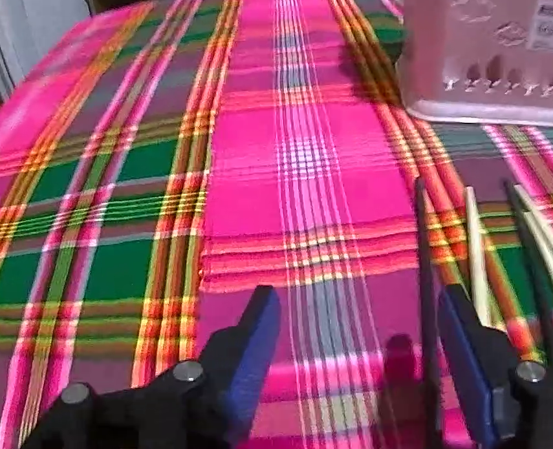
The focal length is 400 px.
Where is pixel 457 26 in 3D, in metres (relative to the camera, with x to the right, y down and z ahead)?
(0.098, -0.112, 0.186)

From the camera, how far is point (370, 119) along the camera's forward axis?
23.9 centimetres

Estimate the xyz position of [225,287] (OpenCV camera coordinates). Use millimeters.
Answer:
(-23, 28, 172)

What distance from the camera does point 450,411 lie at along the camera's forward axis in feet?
0.40

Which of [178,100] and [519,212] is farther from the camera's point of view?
[178,100]

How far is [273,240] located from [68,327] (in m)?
0.11

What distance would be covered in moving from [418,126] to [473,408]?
191 millimetres

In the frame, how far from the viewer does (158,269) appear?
0.601ft

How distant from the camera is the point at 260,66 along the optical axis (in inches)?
12.04

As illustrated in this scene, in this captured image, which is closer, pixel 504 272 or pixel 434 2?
pixel 504 272

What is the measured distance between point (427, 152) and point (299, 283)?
109 mm

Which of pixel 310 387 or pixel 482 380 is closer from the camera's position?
pixel 482 380

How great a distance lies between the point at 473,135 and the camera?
217 millimetres

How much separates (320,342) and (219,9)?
1.389ft

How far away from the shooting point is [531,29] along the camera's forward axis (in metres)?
0.17

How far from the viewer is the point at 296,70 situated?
0.972ft

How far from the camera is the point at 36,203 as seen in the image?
23.0cm

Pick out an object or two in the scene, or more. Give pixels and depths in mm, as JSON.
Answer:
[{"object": "pink plastic utensil holder", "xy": [505, 32], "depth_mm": 181}, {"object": "pink plaid tablecloth", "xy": [104, 200], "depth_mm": 220}, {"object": "black chopstick", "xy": [425, 265], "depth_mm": 164}]
